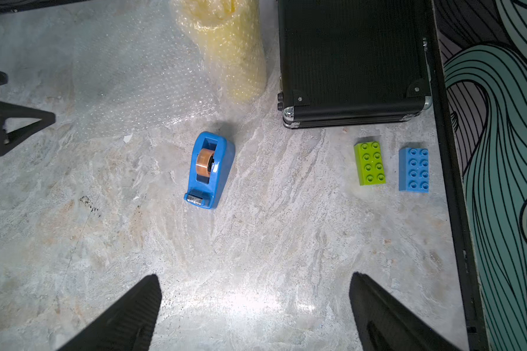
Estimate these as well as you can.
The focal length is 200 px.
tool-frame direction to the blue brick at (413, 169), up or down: down
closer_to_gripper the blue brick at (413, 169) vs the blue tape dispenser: the blue tape dispenser
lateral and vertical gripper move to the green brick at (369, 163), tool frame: 18.7 centimeters right, 4.0 centimeters down
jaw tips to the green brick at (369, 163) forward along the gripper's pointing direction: 23.0 centimeters
